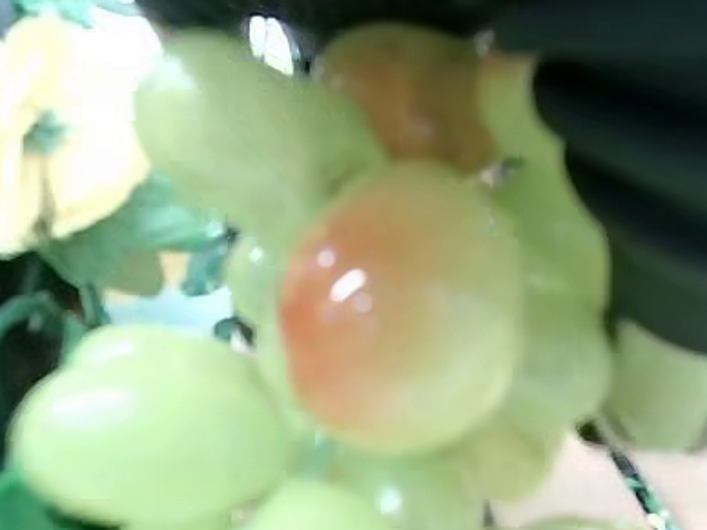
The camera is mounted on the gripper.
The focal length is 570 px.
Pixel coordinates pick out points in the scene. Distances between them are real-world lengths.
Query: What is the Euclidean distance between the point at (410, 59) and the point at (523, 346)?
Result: 0.039 meters
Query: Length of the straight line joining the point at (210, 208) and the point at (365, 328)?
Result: 0.025 meters
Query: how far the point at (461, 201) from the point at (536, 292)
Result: 0.019 meters
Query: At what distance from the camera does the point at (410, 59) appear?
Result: 0.075 meters
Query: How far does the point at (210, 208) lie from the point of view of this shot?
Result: 0.073 meters
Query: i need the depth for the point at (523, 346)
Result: 0.071 meters
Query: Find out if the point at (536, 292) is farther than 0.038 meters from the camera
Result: yes
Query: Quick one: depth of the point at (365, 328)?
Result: 0.062 meters
